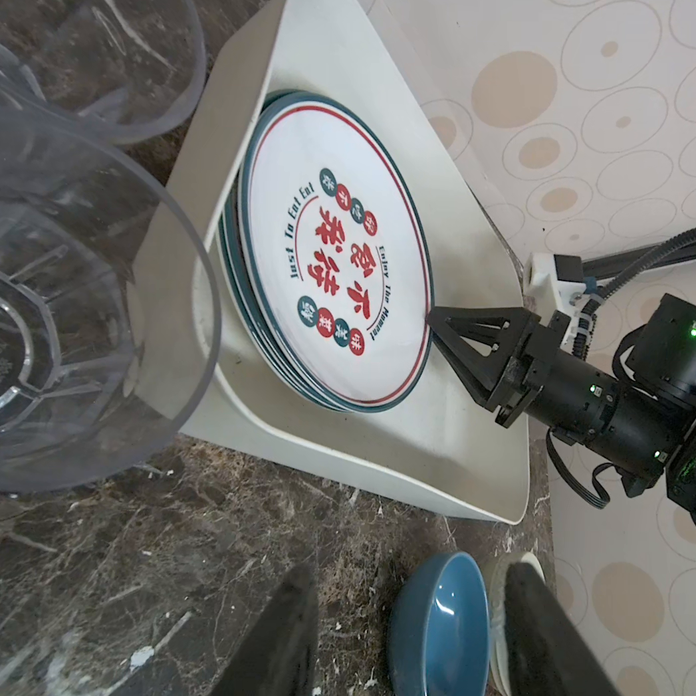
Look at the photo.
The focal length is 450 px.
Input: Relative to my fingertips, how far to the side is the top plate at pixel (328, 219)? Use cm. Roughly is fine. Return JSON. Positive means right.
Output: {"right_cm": -5}
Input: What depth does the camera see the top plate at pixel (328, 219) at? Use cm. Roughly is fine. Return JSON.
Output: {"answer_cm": 31}
